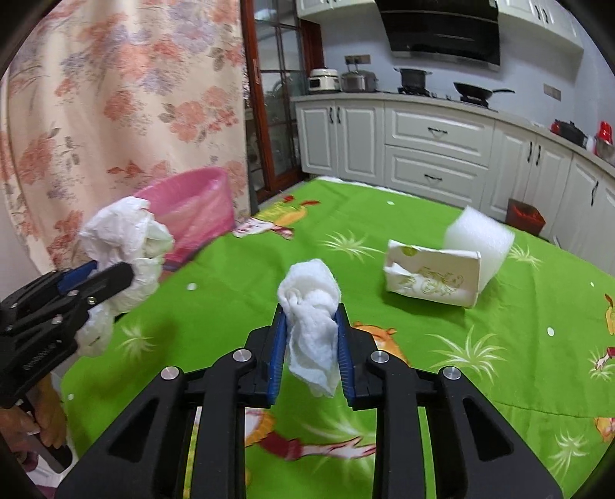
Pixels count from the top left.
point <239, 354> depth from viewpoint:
7.4 centimeters
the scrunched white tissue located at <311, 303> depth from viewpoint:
11.3 centimeters
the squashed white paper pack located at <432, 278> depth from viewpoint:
18.9 centimeters
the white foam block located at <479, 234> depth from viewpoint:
18.4 centimeters
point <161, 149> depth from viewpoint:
42.6 centimeters
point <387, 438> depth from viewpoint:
4.0 centimeters
